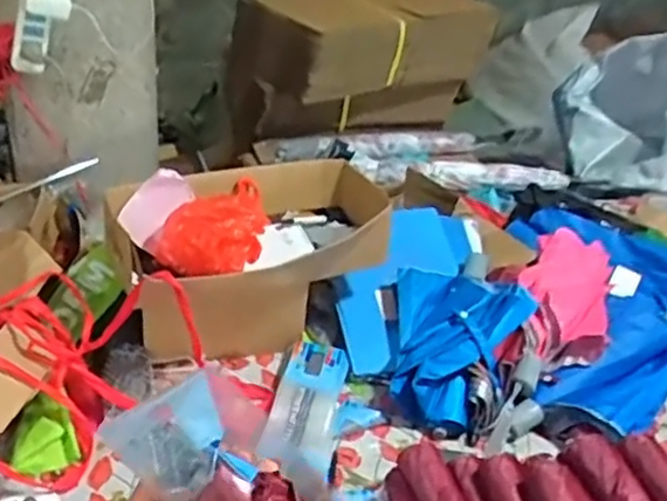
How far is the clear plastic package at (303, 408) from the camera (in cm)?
102.3
